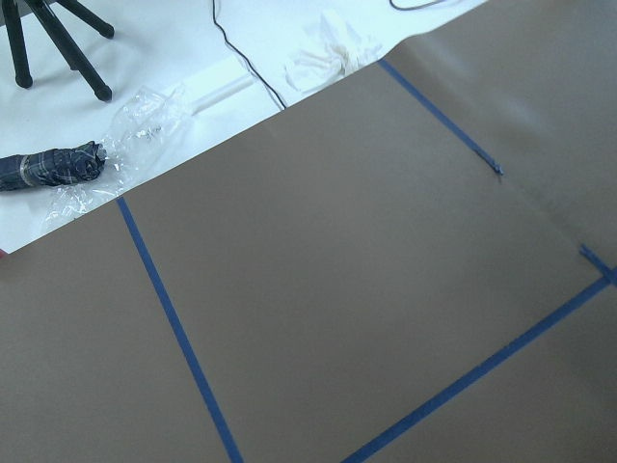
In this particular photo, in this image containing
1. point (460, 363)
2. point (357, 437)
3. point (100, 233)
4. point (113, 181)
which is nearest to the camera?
point (357, 437)

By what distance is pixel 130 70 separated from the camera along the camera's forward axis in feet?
3.928

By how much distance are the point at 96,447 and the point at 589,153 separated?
0.629 meters

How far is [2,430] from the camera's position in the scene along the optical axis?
42.6 cm

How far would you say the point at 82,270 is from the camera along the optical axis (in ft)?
1.688

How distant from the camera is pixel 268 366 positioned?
0.441 meters

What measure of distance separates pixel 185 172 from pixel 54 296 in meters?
0.211

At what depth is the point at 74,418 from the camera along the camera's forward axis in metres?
0.428

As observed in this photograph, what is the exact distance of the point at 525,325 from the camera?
444 mm

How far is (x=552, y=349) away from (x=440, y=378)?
11.4 cm

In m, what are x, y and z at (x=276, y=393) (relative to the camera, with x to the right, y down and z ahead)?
(-0.031, 0.151, 0.428)

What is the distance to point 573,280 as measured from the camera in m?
0.465

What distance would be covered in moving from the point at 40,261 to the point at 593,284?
0.612 metres

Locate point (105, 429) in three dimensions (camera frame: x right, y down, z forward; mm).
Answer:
(-191, 184, 421)

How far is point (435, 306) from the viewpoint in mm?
461

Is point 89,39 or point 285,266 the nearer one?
point 285,266

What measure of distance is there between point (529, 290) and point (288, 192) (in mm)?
290

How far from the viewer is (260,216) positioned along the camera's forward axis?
53.6cm

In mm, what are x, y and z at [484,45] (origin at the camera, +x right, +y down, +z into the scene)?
(259, -278, 662)

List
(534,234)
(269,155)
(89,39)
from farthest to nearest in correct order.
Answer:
(89,39)
(269,155)
(534,234)

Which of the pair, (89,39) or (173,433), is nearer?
(173,433)

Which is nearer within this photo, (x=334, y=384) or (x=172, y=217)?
(x=334, y=384)

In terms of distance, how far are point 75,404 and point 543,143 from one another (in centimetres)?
60.5
